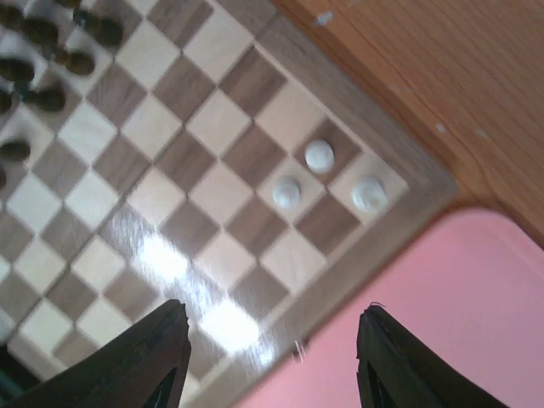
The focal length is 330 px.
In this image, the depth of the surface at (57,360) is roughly 0.23 m.
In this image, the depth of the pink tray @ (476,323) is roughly 0.22 m.
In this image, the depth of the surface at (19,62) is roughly 0.20 m.
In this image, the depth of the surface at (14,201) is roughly 0.22 m.
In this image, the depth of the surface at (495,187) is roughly 0.21 m.
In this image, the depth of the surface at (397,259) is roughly 0.21 m.
